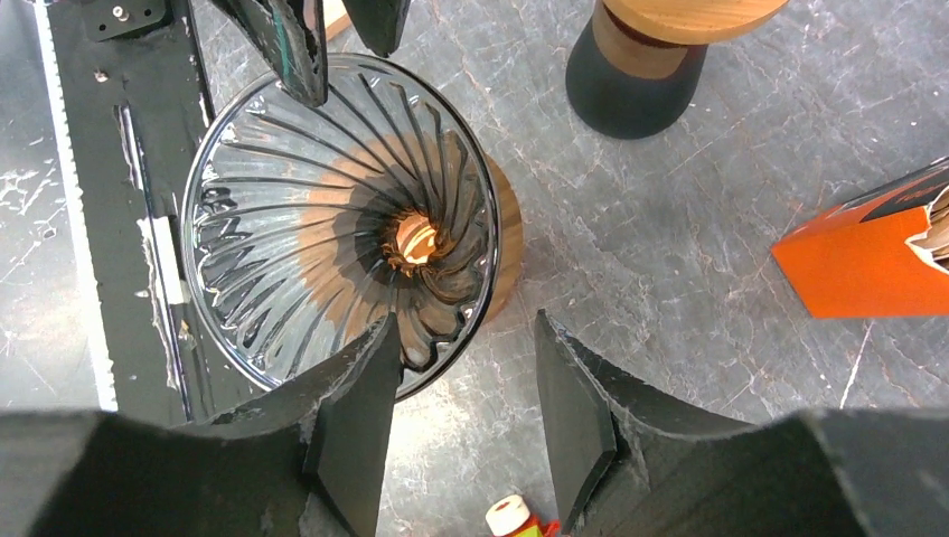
The forward offset of the orange box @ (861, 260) from the gripper's fingertips along the gripper's axis is 0.077 m.
The side of the gripper that the orange box is on is the right.
